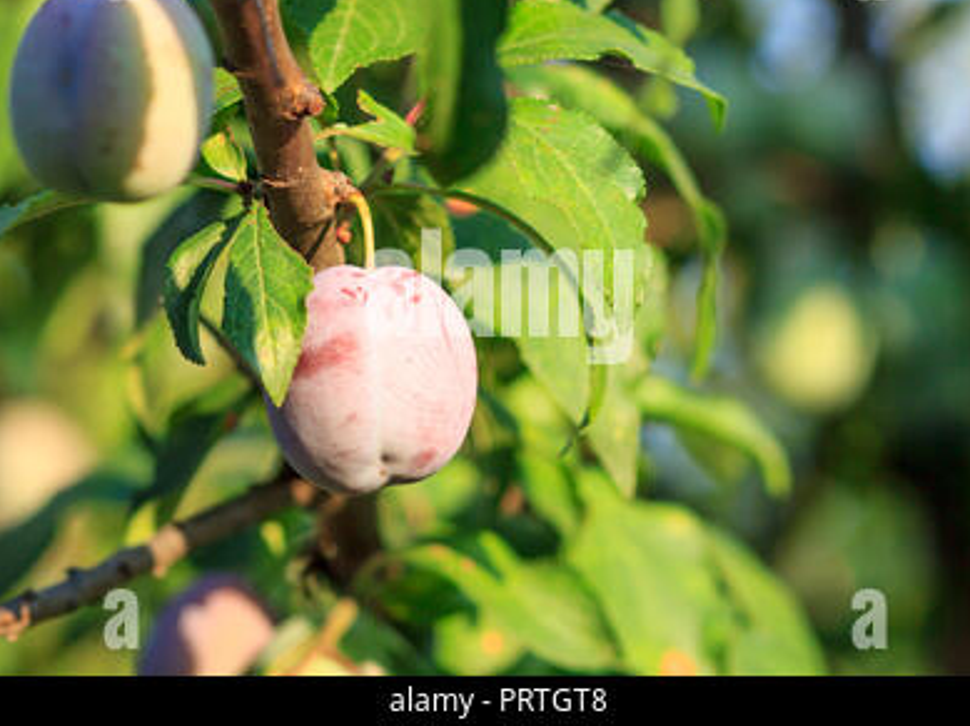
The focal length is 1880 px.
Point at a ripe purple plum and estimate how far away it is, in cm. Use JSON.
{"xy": [377, 380], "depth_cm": 34.7}
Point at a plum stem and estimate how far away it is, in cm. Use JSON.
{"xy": [365, 228], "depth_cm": 35.3}
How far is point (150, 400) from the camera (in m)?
0.51
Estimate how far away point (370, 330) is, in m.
0.34
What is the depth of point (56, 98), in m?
0.31
